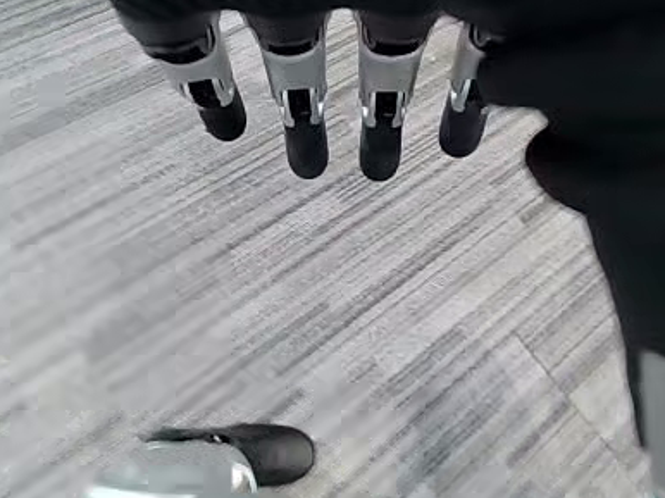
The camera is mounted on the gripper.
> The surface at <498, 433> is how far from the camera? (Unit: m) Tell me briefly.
Approximately 0.618 m.
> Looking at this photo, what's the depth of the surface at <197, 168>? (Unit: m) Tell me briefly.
0.644 m, roughly.
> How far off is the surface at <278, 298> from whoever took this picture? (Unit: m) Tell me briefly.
Roughly 0.614 m.
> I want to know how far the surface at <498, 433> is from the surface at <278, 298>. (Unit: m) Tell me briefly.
About 0.298 m apart.
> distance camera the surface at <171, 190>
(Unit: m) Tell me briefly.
Roughly 0.630 m.
